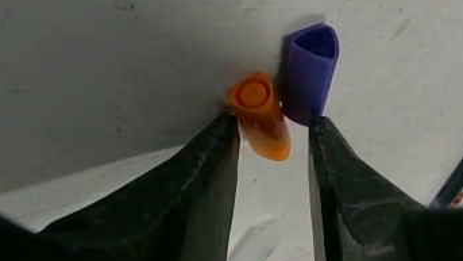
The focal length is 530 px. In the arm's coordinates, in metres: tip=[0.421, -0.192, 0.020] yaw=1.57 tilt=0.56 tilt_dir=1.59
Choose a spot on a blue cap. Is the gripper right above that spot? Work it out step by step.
Blue cap: at (313, 48)
Where the gripper would land: (270, 127)
Error right in the image ≈ 0.016 m
Error up in the image ≈ 0.021 m
Image right, in the arm's axes = (cos(yaw), sin(yaw)) = (cos(1.57), sin(1.57)) = (0.001, 1.000)
Image up, in the arm's axes = (-sin(yaw), cos(yaw)) = (-1.000, 0.001)
Move = error right · image right + error up · image up = 0.016 · (0.001, 1.000) + 0.021 · (-1.000, 0.001) = (-0.021, 0.016) m
New position = tip + move = (0.421, -0.192) + (-0.021, 0.016) = (0.400, -0.176) m
Distance to move = √((-0.021)² + 0.016²) = 0.026 m
Lined up (within 0.02 m)? 0.026 ≥ 0.02, so no
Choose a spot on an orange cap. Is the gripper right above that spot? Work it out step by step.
Orange cap: at (253, 99)
Where the gripper would land: (270, 127)
Error right in the image ≈ -0.004 m
Error up in the image ≈ 0.014 m
Image right, in the arm's axes = (cos(yaw), sin(yaw)) = (cos(1.57), sin(1.57)) = (0.001, 1.000)
Image up, in the arm's axes = (-sin(yaw), cos(yaw)) = (-1.000, 0.001)
Move = error right · image right + error up · image up = -0.004 · (0.001, 1.000) + 0.014 · (-1.000, 0.001) = (-0.014, -0.004) m
New position = tip + move = (0.421, -0.192) + (-0.014, -0.004) = (0.407, -0.196) m
Distance to move = √((-0.014)² + (-0.004)²) = 0.015 m
Lined up (within 0.02 m)? 0.015 < 0.02, so yes
